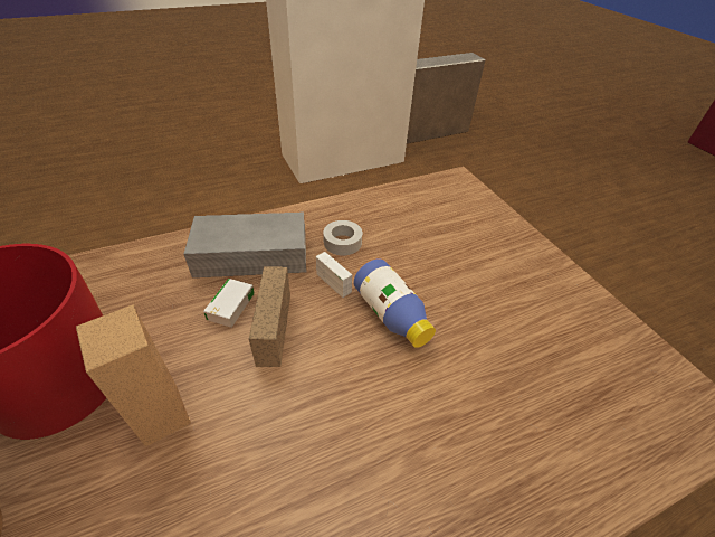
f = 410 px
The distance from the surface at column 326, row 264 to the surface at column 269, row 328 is 124 mm.
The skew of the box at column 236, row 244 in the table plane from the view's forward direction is 82 degrees.
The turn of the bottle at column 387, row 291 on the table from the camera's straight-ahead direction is 33 degrees.
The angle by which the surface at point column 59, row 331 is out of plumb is 1 degree.
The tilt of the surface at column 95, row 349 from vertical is 90 degrees.
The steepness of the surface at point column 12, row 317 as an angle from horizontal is 86 degrees.
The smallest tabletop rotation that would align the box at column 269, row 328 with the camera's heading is 3 degrees.
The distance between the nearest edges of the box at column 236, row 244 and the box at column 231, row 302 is 19 mm.
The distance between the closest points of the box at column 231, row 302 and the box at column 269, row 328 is 18 mm.
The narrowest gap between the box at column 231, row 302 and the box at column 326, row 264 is 83 mm.
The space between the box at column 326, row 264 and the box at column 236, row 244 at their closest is 14 mm.
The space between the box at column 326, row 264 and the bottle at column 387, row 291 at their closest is 5 mm.
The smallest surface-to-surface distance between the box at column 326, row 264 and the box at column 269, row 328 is 48 mm.
